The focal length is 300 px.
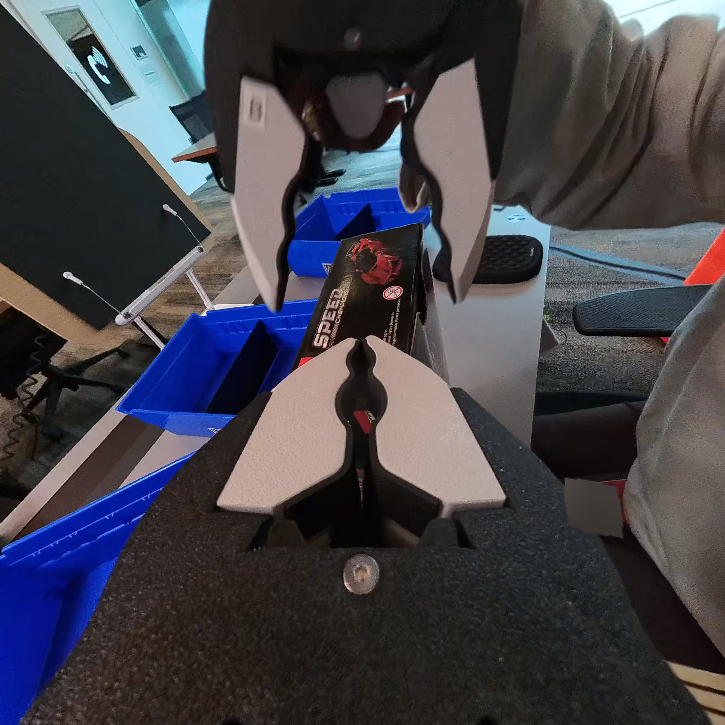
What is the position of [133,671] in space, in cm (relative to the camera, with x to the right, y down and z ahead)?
(-3.0, 4.1, 4.0)

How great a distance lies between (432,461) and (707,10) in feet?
16.837

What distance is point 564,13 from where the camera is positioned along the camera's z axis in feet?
0.541

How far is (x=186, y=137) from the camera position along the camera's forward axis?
4503mm

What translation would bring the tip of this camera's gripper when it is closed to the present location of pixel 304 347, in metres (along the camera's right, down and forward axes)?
(-0.030, 0.001, 0.012)

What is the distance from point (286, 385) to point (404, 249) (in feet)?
0.419

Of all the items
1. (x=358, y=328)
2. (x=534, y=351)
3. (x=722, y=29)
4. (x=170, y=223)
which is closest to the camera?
(x=358, y=328)

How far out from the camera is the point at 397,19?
10.1 centimetres

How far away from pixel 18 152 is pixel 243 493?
0.669 m

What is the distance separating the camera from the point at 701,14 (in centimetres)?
19.3

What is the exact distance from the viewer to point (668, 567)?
30.9 centimetres

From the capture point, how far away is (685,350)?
30.8cm

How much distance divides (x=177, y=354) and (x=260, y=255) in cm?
48.1

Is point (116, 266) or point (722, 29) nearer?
point (722, 29)

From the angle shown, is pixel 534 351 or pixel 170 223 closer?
pixel 534 351

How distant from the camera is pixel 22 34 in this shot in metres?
0.440

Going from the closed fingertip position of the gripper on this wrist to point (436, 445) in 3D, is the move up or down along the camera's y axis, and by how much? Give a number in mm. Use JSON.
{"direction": "down", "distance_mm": 30}

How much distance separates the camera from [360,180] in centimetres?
296.7

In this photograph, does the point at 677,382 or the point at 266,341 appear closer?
the point at 677,382

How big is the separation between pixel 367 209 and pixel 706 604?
0.774 m

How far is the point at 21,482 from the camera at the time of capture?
5.280ft

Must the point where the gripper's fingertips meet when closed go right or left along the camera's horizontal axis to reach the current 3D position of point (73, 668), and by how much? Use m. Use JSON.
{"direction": "left", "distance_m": 0.041}

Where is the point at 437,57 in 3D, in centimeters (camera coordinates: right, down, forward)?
(2.7, -11.1, 11.0)

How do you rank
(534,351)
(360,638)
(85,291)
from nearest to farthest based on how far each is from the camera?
(360,638), (534,351), (85,291)

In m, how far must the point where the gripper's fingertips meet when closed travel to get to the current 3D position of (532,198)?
0.212

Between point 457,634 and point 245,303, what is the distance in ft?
2.576

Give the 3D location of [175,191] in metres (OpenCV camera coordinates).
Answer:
(-0.362, -0.330, 0.587)
